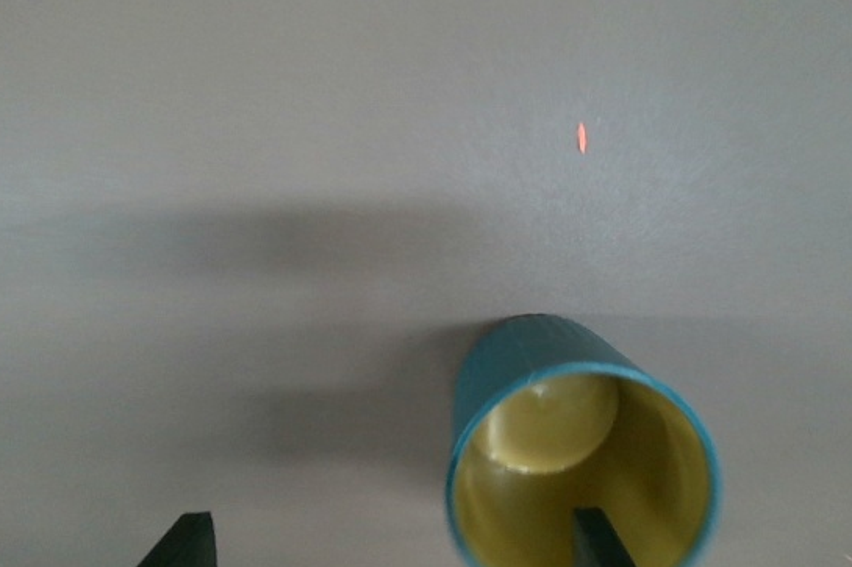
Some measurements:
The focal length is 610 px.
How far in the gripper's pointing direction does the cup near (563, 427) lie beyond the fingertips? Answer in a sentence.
I'd say 94 mm.
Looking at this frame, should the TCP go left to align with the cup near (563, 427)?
no
